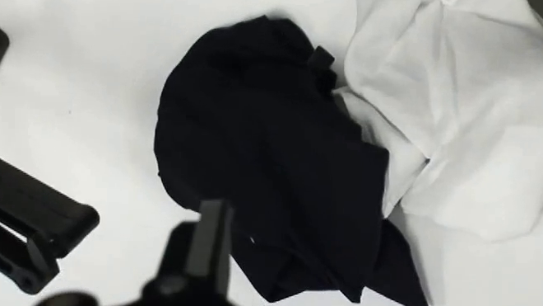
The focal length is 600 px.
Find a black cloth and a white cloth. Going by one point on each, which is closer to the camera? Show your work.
Black cloth: at (262, 148), depth ≈ 57.6 cm
White cloth: at (470, 86), depth ≈ 52.3 cm
Compare the depths: 52.3 < 57.6
Closer to the camera: white cloth
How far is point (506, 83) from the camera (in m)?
0.507
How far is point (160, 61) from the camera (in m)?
0.672
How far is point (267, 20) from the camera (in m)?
0.580
